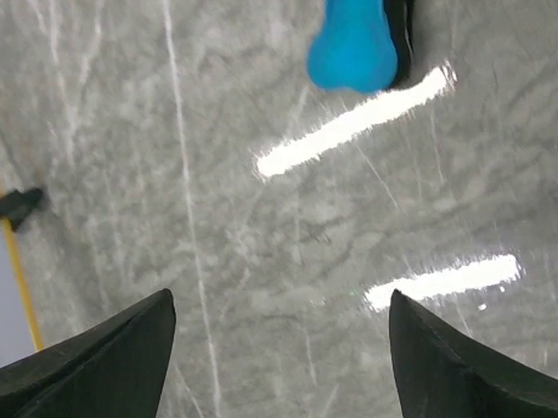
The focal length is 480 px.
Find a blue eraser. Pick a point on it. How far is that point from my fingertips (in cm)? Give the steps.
Where the fingertips would meet: pixel (279, 303), depth ≈ 14.9 cm
Blue eraser: pixel (361, 49), depth ≈ 17.7 cm
Forward = object depth − fingertip depth = 17.7 − 14.9 = 2.8 cm
Right of the fingertips ≈ 3.0 cm
Down from the fingertips ≈ -9.1 cm
Straight-line distance = √(forward² + right² + down²) = √(2.8² + 3.0² + (-9.1)²) = 10.0 cm
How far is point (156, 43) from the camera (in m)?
0.258
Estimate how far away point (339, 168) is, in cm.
22.1
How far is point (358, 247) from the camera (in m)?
0.227
